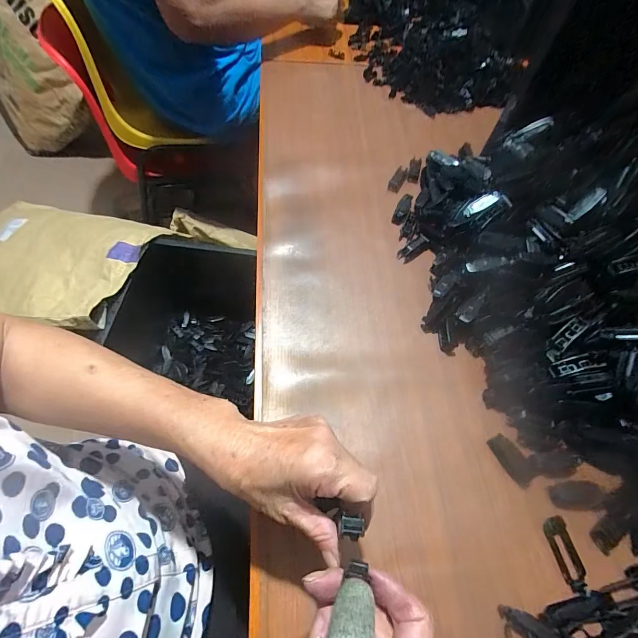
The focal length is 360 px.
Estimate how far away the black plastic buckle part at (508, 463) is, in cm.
37.3
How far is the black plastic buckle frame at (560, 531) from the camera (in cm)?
33.5
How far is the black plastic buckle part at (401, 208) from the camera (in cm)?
53.3
